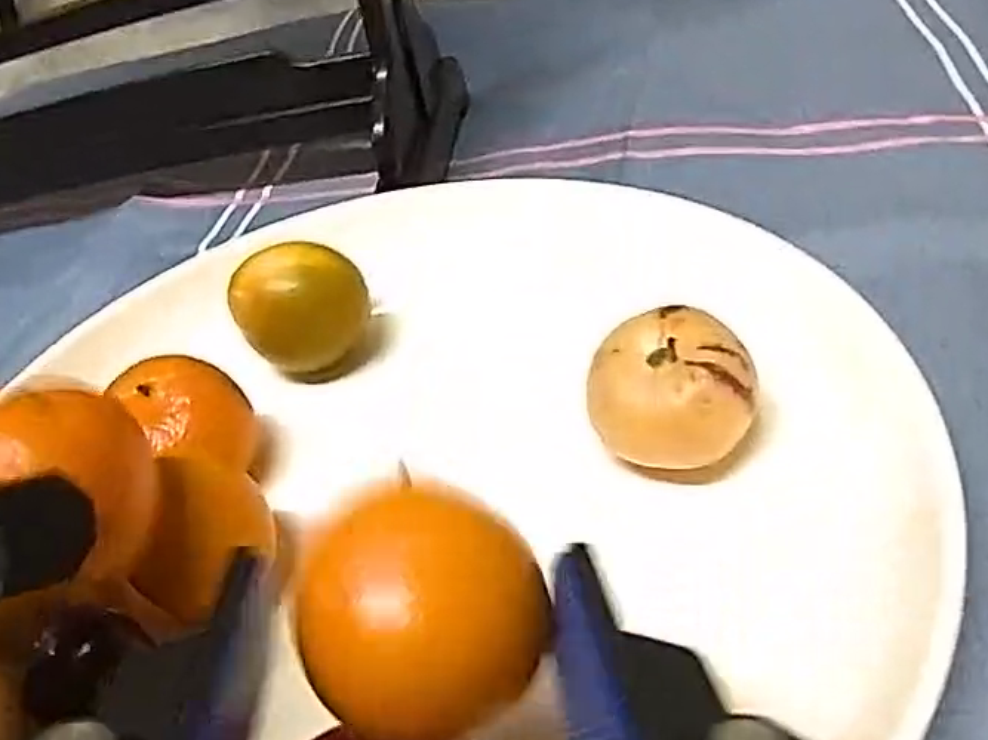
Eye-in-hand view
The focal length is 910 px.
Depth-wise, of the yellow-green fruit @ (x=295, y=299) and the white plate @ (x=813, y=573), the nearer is the white plate.
